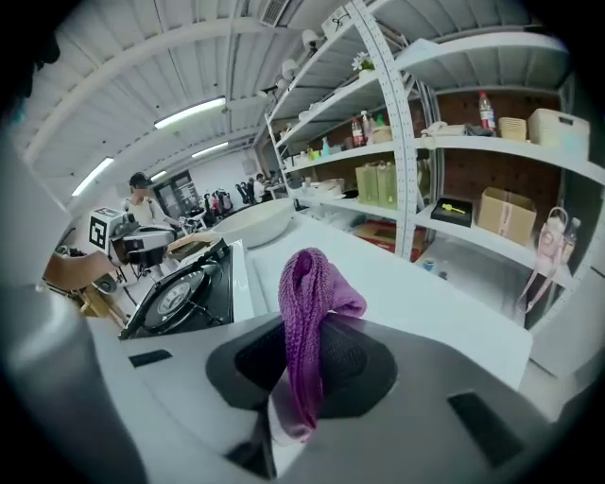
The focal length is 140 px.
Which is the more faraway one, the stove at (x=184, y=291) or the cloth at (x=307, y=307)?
the stove
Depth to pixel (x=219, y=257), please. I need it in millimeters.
about 253 mm
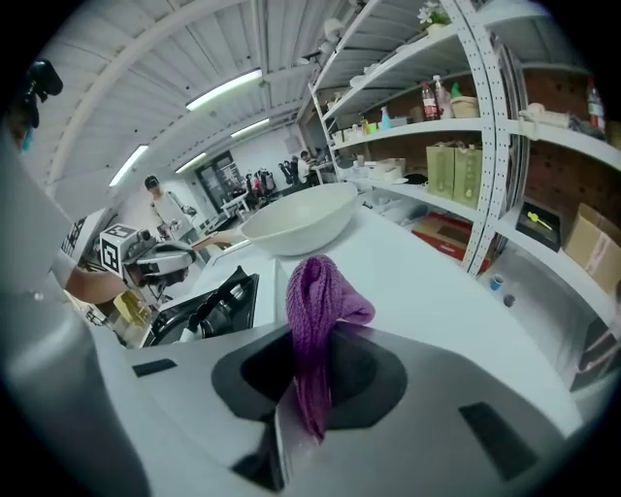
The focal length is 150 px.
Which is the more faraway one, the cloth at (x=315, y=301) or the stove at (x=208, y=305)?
the stove
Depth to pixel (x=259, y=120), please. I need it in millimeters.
about 3552 mm
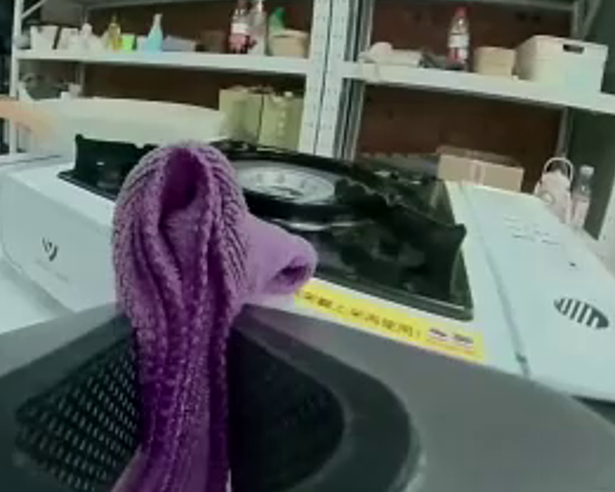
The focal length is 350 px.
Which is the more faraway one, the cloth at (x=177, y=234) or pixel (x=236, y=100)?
pixel (x=236, y=100)
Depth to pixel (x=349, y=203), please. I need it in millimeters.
about 199 mm
